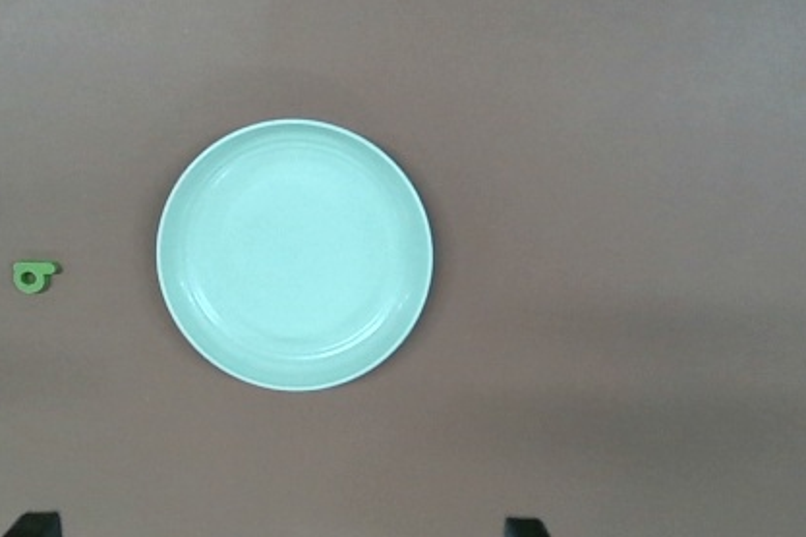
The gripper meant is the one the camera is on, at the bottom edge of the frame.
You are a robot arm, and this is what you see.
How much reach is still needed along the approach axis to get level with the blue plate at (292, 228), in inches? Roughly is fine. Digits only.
16
